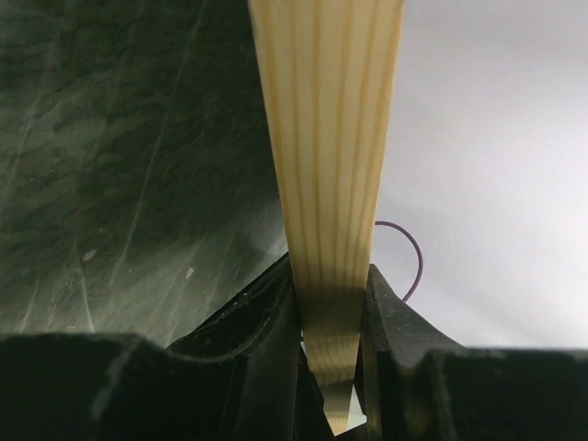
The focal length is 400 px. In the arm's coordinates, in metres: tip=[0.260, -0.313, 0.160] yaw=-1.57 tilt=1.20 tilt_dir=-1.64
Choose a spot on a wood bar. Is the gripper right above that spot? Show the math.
Wood bar: at (326, 40)
Where the gripper would land: (43, 162)
Gap right in the picture ≈ -0.004 m
Gap up in the picture ≈ 0.094 m
Picture right, in the arm's axes = (cos(yaw), sin(yaw)) = (cos(-1.57), sin(-1.57)) = (0.001, -1.000)
Picture up, in the arm's axes = (-sin(yaw), cos(yaw)) = (1.000, 0.001)
Move = gap right × picture right + gap up × picture up = -0.004 × (0.001, -1.000) + 0.094 × (1.000, 0.001) = (0.094, 0.004) m
Target = tip + move = (0.260, -0.313) + (0.094, 0.004) = (0.354, -0.309) m
Length of the move = √(0.094² + 0.004²) = 0.094 m
Lined up (within 0.02 m)? 0.094 ≥ 0.02, so no
